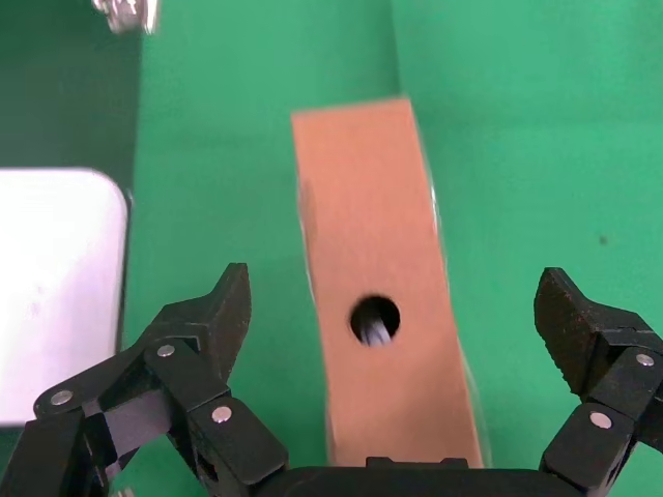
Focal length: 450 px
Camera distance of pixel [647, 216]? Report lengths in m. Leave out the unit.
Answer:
0.416
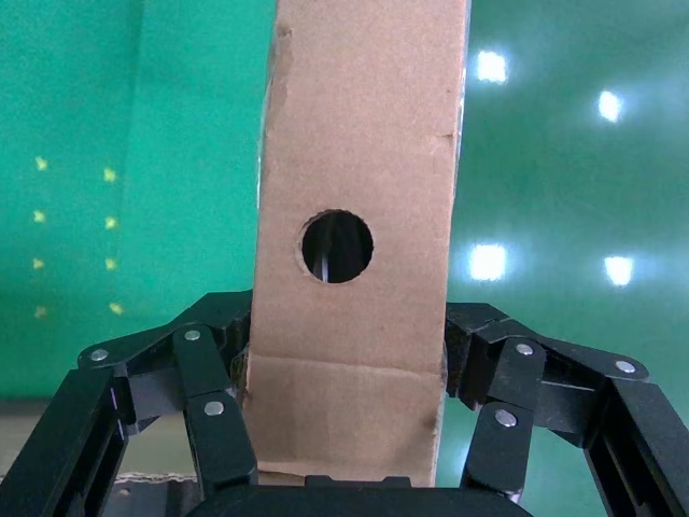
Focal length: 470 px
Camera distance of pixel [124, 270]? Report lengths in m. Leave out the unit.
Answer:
0.521
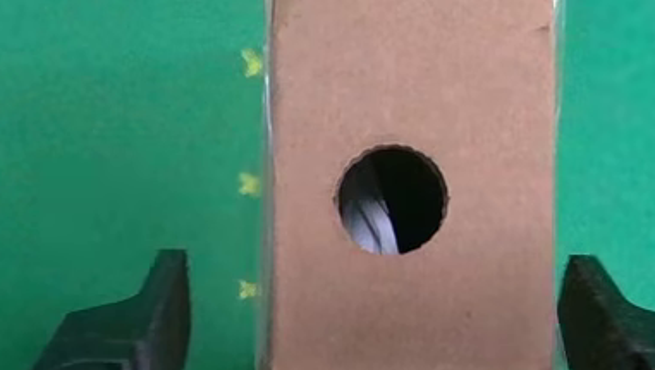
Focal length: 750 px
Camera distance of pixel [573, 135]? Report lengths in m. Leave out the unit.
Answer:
0.396
